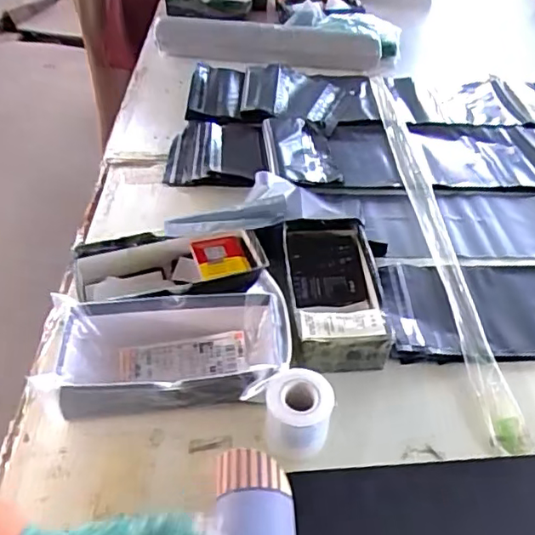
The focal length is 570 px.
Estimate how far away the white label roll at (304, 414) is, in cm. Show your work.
Edge pixels: (299, 368), (299, 460)
Real span ≈ 9.1 cm
Span in pixels = 460 − 368 = 92 px
Distance = focal length × real span / span in pixels = 570 × 9.1 / 92 = 56.4 cm
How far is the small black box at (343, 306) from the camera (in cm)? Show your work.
Edge pixels: (327, 221), (347, 371)
Real span ≈ 18.9 cm
Span in pixels = √((347 − 327)² + (371 − 221)²) = 151 px
Distance = focal length × real span / span in pixels = 570 × 18.9 / 151 = 71.3 cm
